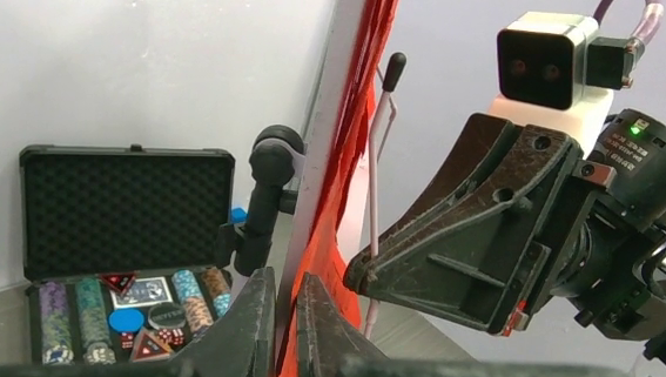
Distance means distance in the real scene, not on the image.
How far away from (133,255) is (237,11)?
0.460 m

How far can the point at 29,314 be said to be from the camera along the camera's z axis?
689 mm

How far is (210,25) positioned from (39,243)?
454mm

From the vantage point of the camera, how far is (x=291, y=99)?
3.609 feet

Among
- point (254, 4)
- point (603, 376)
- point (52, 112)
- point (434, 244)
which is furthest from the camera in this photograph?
point (254, 4)

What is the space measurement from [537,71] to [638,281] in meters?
0.159

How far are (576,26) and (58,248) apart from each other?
2.526 feet

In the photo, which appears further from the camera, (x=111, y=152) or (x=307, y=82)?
(x=307, y=82)

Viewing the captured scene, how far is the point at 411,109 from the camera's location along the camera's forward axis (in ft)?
3.362

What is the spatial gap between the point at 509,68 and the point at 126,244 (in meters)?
0.714

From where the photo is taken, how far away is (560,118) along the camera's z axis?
0.277 metres

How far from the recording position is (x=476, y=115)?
0.927 feet

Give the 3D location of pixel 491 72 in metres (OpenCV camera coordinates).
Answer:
(0.274, -0.202, 0.920)

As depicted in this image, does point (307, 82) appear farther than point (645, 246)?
Yes

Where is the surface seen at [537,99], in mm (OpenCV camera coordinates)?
(109, -48, 284)

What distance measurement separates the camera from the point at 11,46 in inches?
25.30

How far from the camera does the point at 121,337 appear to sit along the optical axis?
696 mm

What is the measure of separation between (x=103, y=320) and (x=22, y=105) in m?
0.329

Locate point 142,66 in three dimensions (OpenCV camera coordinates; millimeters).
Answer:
(-306, -196, 800)

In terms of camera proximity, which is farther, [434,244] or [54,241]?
[54,241]

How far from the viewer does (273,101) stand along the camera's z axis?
1.057m

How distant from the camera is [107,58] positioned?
29.51 inches

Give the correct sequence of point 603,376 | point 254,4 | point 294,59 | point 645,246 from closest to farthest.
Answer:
1. point 603,376
2. point 645,246
3. point 254,4
4. point 294,59
